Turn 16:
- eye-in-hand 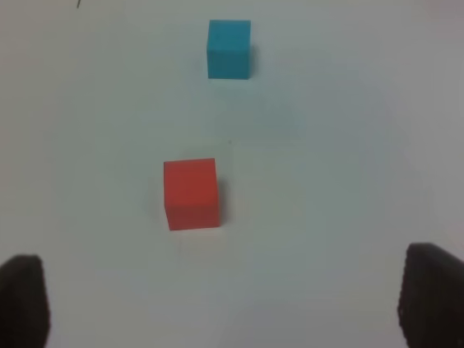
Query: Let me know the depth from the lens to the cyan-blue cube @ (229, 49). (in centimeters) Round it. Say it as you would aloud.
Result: Forty-six centimetres.
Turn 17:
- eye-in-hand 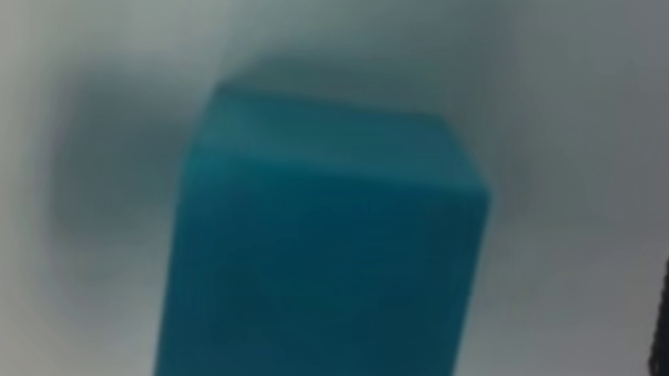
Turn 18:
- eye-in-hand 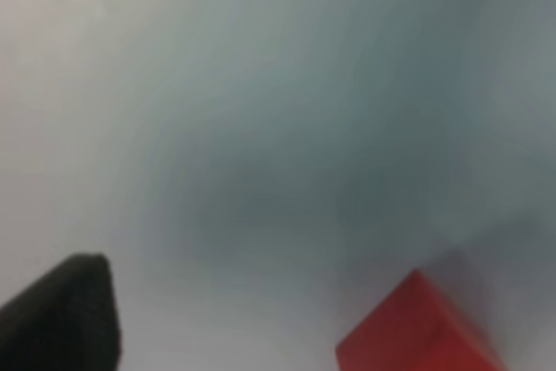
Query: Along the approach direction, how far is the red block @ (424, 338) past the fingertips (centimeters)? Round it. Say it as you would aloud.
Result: Six centimetres.
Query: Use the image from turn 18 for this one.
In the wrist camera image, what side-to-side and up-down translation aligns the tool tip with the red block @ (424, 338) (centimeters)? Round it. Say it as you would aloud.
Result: Right by two centimetres and down by six centimetres.
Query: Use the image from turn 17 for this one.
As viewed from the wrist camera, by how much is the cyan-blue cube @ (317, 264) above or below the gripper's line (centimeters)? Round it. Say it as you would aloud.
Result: Up by one centimetre.
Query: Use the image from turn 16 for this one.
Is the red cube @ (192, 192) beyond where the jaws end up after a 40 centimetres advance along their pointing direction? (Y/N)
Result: N.
